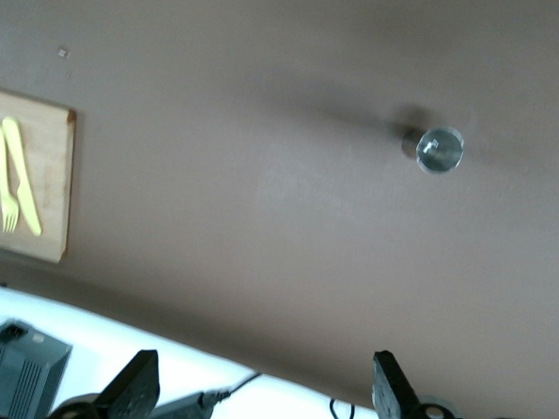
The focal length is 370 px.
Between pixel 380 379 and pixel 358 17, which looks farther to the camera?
pixel 358 17

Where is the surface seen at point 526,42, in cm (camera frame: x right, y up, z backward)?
(30.1, 20.3, -43.6)

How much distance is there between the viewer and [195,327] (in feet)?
1.96

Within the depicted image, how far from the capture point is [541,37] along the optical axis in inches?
17.01

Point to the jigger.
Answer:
(437,148)

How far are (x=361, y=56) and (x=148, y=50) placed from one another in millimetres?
285

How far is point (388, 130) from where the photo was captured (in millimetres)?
483

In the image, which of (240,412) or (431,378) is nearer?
(431,378)

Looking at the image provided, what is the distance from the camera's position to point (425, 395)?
0.56 meters

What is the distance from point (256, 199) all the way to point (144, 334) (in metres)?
0.31

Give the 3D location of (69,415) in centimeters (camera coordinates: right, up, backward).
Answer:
(-6.0, -5.9, -10.3)

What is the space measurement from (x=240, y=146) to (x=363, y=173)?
0.17 metres

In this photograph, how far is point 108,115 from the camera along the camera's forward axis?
0.53 metres

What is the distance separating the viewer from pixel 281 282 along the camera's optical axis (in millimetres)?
556

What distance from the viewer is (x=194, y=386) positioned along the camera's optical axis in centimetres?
62.7

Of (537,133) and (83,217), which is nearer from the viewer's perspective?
(537,133)

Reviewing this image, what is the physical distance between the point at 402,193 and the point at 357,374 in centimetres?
30.1

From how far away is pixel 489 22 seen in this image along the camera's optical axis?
0.44m
